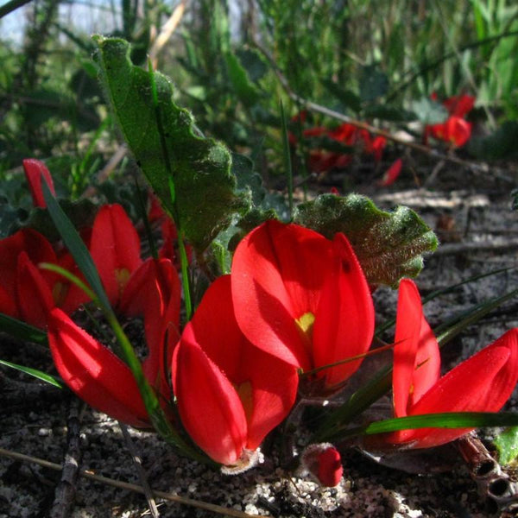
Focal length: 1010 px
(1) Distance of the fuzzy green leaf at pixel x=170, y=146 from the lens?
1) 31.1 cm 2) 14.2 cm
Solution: 2)
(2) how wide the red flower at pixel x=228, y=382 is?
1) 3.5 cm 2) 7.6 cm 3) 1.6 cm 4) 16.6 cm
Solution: 3)
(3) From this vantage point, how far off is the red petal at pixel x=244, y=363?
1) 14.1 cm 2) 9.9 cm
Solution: 1)
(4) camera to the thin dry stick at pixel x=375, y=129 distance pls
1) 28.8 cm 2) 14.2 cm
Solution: 1)
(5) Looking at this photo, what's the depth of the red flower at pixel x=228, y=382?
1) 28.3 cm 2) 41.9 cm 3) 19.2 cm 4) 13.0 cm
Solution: 4)
